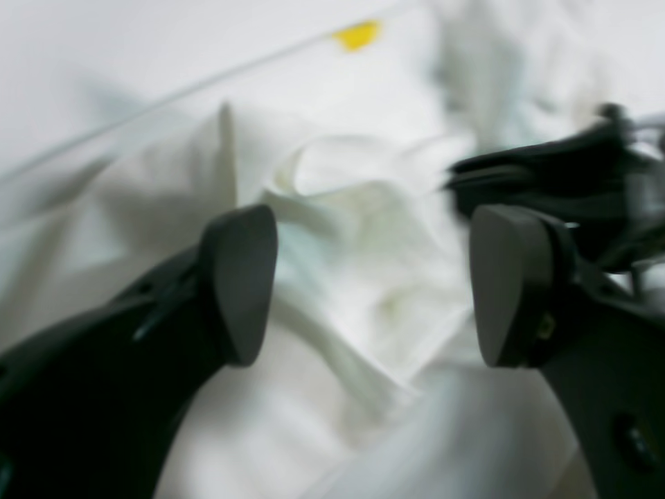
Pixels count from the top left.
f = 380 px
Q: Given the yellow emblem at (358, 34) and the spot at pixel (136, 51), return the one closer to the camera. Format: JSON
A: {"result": "spot at pixel (136, 51)"}
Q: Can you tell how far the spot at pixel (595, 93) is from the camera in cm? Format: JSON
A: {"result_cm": 24.8}
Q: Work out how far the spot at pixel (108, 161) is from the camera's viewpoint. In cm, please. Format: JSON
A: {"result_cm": 13.7}
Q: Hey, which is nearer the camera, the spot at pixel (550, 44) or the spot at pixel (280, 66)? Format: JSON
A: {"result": "spot at pixel (280, 66)"}
